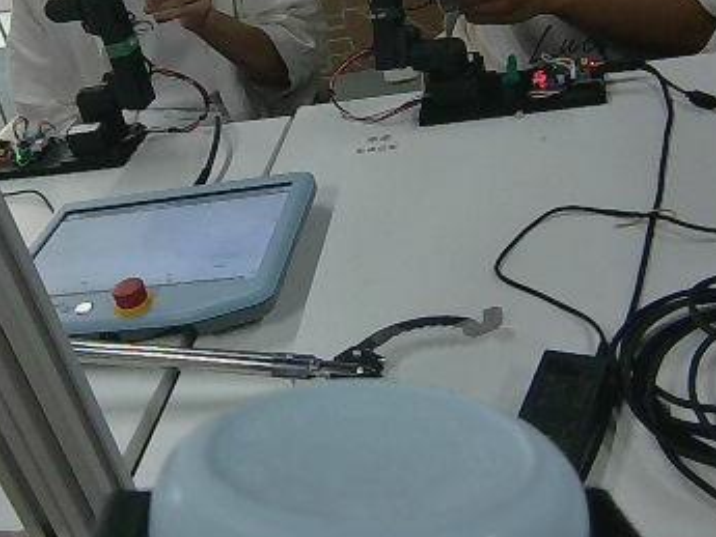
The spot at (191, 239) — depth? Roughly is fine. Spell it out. ninety-one centimetres
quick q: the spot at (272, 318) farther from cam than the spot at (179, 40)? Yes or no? no
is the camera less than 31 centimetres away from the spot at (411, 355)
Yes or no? no
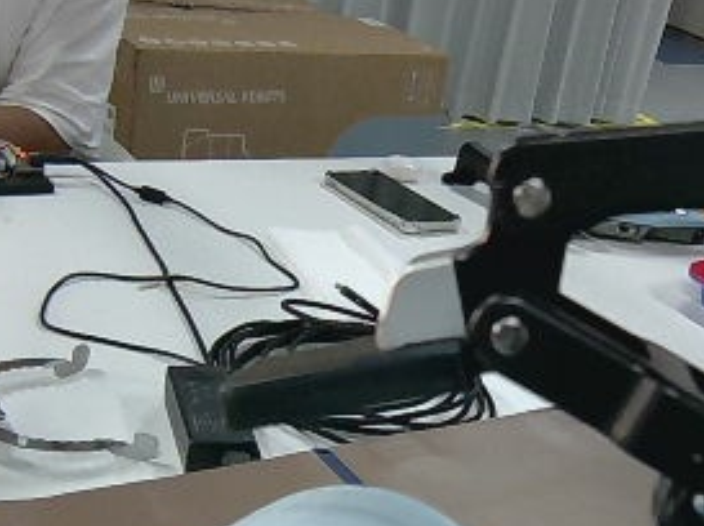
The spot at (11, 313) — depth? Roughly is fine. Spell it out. ninety-eight centimetres
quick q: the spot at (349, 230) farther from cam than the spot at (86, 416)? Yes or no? yes
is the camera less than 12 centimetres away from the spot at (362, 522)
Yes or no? no
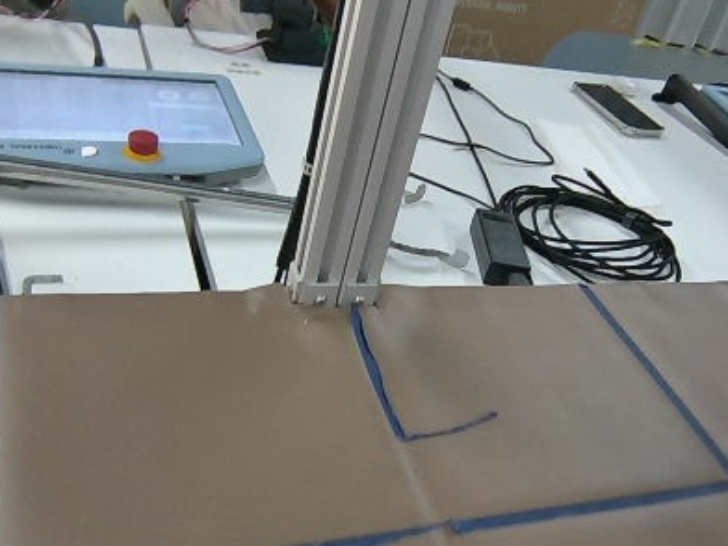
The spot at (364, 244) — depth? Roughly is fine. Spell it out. sixty-three centimetres
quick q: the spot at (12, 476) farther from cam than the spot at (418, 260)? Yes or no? no
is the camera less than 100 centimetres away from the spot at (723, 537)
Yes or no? yes
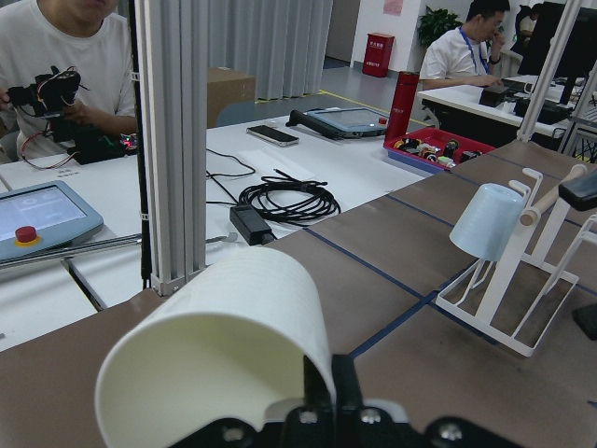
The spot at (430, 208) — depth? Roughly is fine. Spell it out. eighty-six centimetres
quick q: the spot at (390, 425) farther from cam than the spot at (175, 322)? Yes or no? no
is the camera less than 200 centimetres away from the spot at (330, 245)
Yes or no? yes
